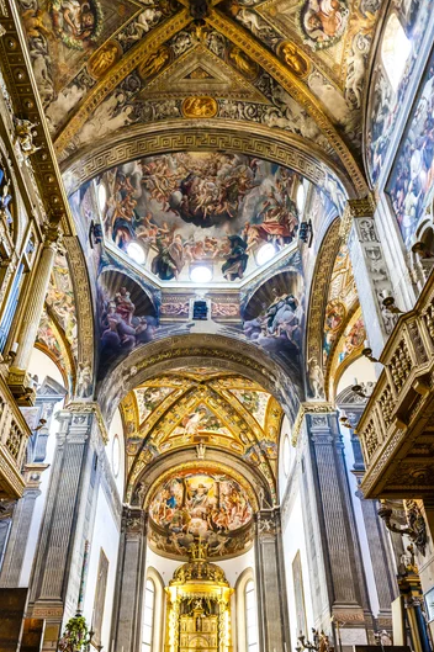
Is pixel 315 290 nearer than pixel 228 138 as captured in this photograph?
No

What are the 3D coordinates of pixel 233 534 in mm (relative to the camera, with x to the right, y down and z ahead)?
(925, 11622, 29791)

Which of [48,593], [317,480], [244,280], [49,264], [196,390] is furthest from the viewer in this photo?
[196,390]

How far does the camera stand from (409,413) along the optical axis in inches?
296

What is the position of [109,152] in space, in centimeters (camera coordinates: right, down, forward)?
(-282, -454, 1416)

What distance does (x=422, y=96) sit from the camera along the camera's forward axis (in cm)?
979

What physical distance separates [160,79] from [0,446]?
10412 millimetres

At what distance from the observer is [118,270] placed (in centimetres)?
1955

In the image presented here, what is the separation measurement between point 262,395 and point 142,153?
13.0 m

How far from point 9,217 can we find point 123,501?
18686 millimetres

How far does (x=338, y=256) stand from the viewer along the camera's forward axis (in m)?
17.4

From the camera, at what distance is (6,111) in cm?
968

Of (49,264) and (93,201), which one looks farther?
(93,201)

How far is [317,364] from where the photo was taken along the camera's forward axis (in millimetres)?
19017

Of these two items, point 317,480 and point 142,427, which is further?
point 142,427

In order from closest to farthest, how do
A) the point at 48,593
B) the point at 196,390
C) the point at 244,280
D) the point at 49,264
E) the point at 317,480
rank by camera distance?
the point at 49,264
the point at 48,593
the point at 317,480
the point at 244,280
the point at 196,390

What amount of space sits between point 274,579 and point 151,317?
13165 mm

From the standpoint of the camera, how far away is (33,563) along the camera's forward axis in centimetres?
1597

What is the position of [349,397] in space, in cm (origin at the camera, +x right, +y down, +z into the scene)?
(515, 278, 2100)

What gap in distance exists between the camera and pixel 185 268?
22.3 m

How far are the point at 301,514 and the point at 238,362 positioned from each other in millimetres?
6072

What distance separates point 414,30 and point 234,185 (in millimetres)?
11355

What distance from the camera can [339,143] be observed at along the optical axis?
43.4 ft
